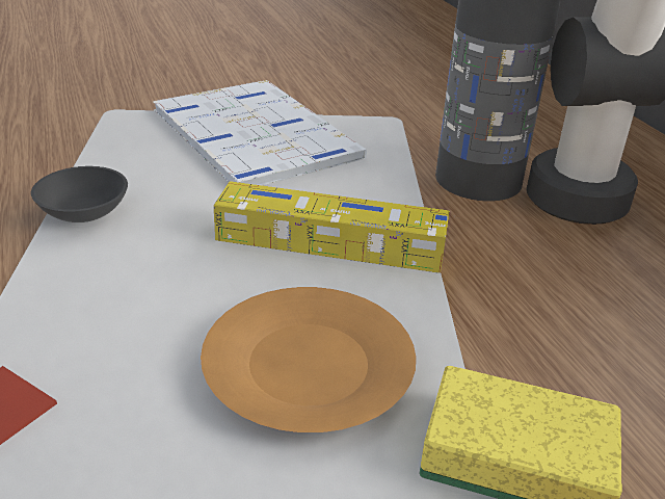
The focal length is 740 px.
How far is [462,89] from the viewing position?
674 millimetres

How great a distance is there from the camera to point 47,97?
88.6cm

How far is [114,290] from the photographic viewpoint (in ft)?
1.89

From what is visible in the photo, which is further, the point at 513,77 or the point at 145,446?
the point at 513,77

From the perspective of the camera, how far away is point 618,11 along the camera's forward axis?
59.5 centimetres

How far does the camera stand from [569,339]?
1.810 ft

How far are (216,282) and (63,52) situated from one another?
58.8 cm

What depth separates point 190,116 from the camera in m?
0.82

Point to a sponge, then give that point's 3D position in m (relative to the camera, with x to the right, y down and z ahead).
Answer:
[521, 440], at (0.108, 0.110, 0.424)

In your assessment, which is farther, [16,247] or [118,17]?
[118,17]

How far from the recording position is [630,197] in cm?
68.6

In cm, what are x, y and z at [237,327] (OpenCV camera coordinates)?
(-6.8, 5.6, 52.6)

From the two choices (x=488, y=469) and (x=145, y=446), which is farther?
(x=145, y=446)

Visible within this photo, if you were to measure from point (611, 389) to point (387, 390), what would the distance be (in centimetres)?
16.0

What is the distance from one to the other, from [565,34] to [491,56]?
2.75 inches

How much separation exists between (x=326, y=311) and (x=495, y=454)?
17.9cm

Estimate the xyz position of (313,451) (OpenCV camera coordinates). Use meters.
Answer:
(-0.012, 0.123, 0.451)

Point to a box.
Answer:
(331, 226)

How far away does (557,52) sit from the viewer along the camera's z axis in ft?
2.19

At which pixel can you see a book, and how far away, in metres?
[258,133], 0.795 metres
